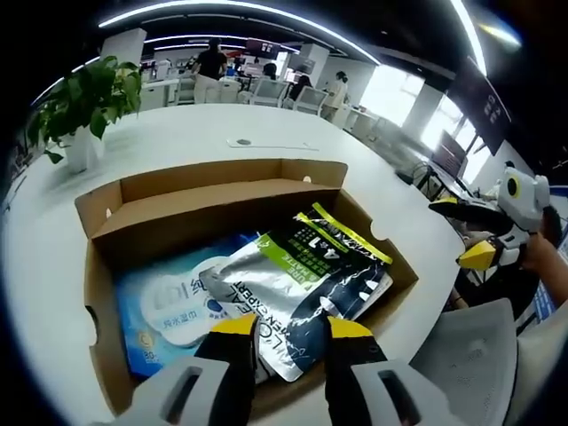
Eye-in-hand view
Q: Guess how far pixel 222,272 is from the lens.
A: 0.158 m.
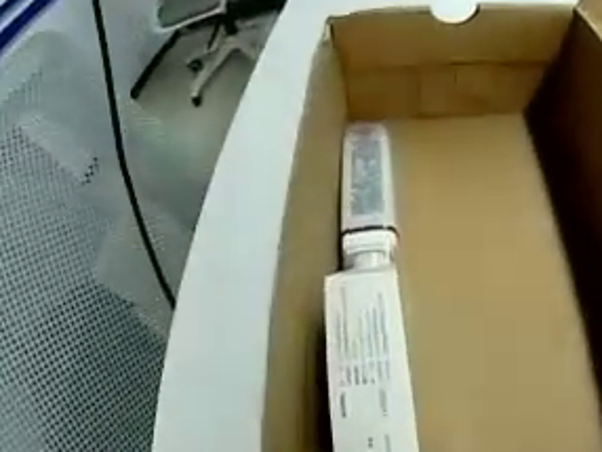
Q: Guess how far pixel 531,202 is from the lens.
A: 0.232 m.
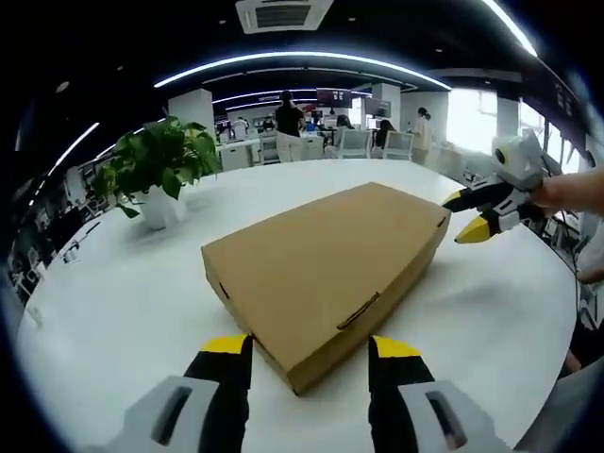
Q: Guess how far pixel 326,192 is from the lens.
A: 0.551 m.
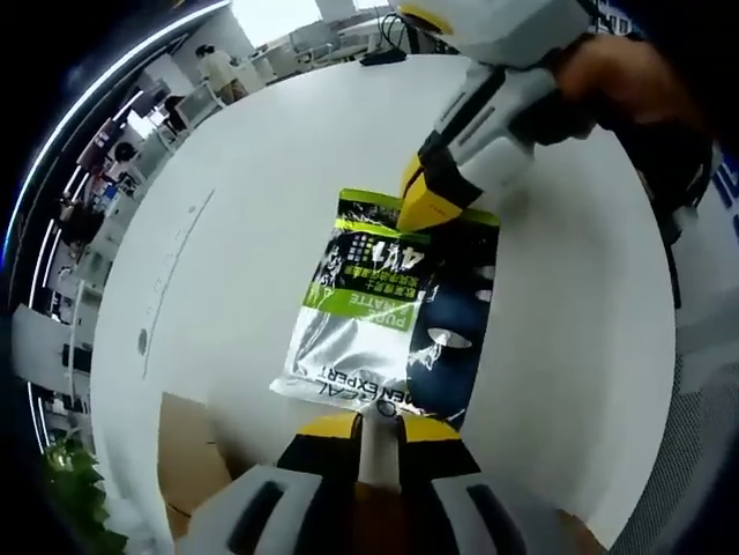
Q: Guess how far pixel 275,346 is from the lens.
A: 0.164 m.
